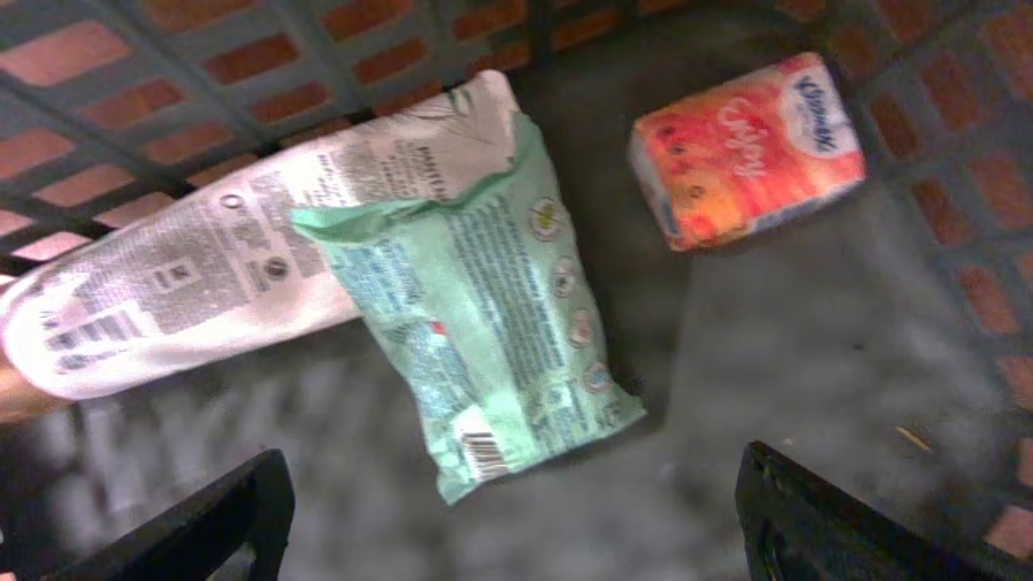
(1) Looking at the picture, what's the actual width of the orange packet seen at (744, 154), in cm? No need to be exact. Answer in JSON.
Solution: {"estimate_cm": 8}
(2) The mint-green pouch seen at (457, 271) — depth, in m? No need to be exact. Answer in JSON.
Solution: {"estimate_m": 0.15}
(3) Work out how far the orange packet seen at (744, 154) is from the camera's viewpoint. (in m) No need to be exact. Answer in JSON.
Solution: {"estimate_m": 0.19}
